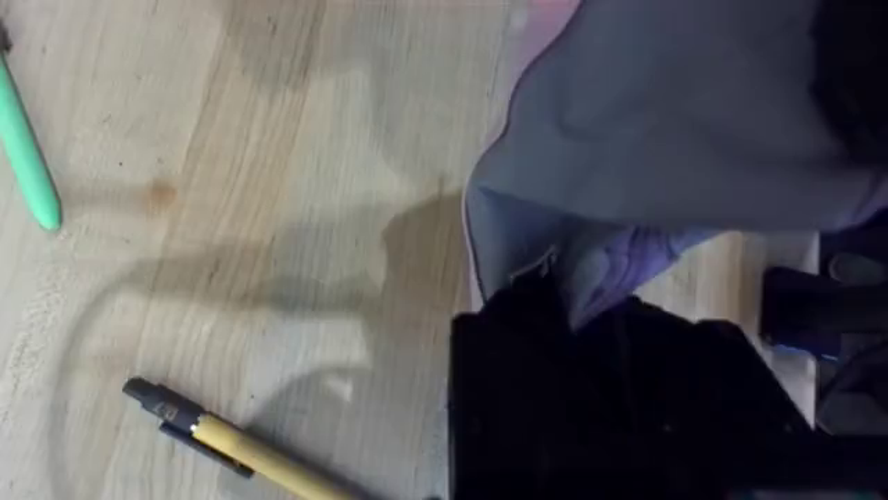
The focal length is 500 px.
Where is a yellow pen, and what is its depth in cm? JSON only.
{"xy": [243, 452], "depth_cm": 21.4}
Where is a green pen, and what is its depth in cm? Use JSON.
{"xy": [28, 153], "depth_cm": 21.3}
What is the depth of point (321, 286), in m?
0.239
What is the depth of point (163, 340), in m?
0.221
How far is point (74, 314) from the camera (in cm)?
21.4
